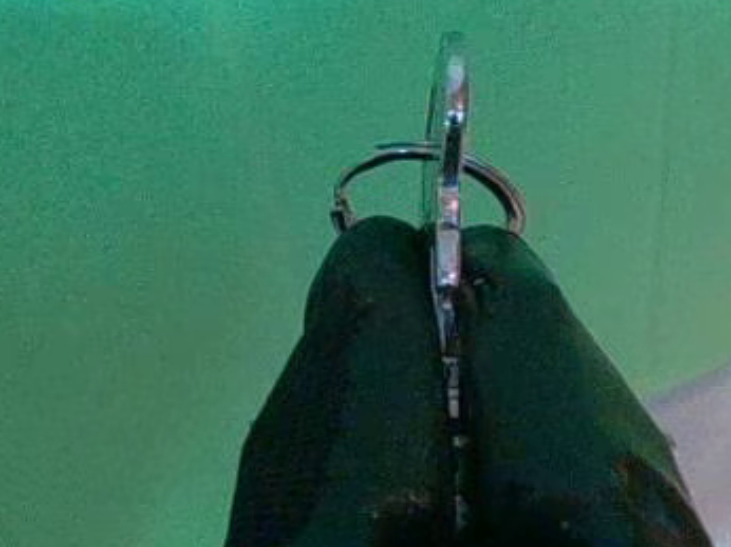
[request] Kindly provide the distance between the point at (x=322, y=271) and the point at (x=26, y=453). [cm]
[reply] I get 17.2 centimeters.
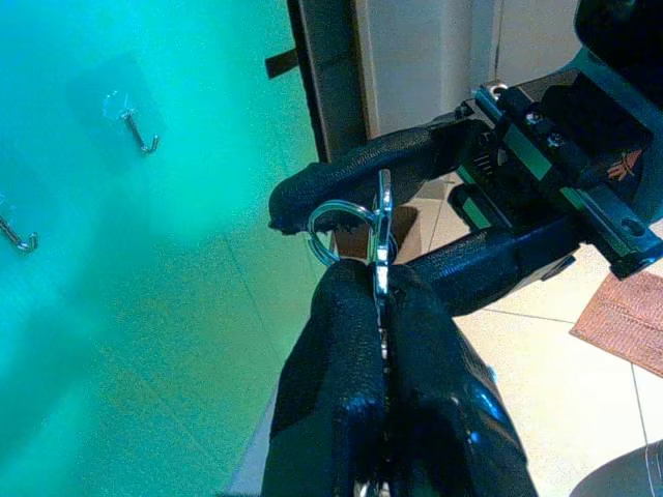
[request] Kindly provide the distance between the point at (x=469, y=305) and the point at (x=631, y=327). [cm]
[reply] I get 104.1 centimeters.
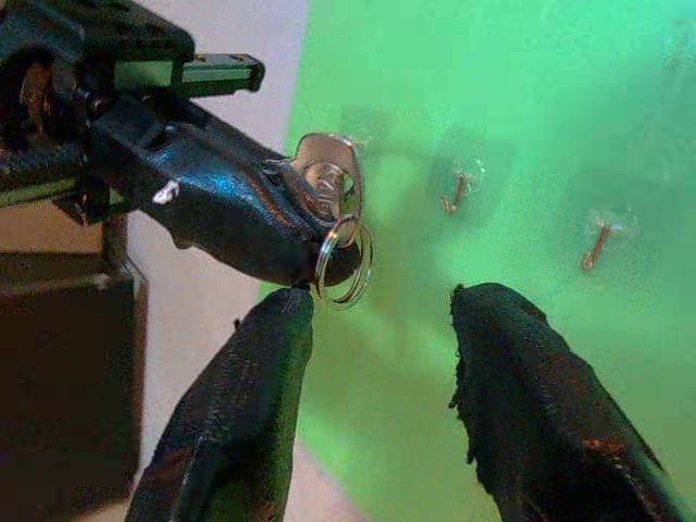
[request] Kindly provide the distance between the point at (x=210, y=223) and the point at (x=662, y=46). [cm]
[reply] I get 20.6 centimeters.
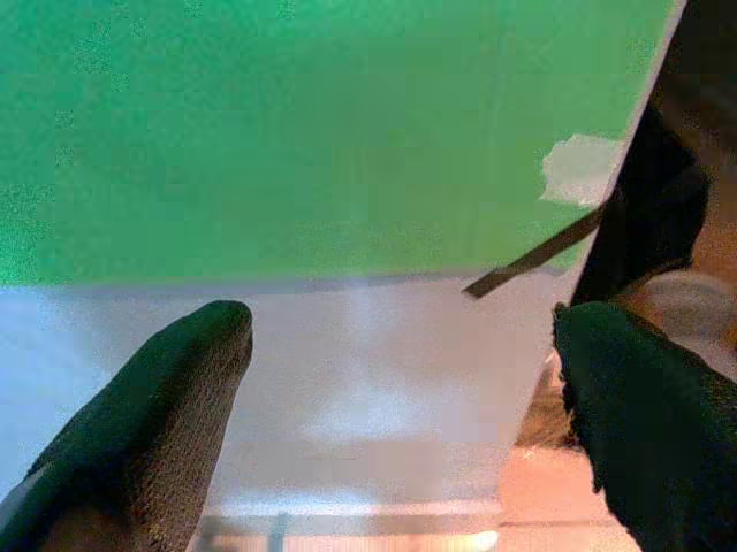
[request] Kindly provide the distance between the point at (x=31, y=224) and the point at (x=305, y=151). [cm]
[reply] I get 19.3 centimeters.
